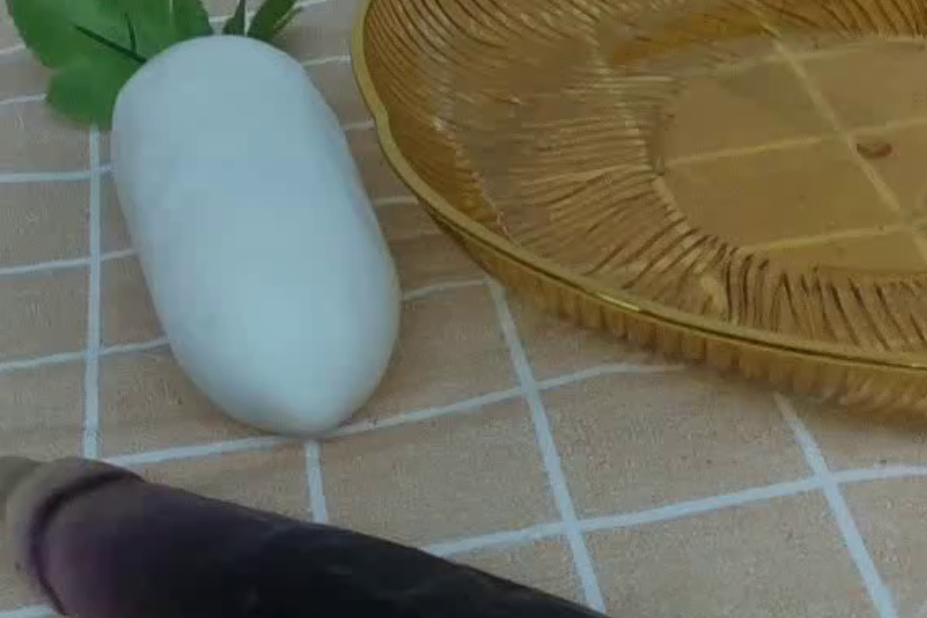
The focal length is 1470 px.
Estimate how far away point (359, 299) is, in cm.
30.1
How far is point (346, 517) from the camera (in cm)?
29.6
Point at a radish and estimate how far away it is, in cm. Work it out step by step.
Pixel: (258, 242)
Edges: (127, 223), (339, 130)
Size in the image = √((339 − 127)² + (223 − 130)²) = 232 px
True size ≈ 5.2 cm
Depth = focal length × true size ÷ size in the image = 1470 × 5.2 ÷ 232 = 32.9 cm
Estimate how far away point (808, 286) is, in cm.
32.6
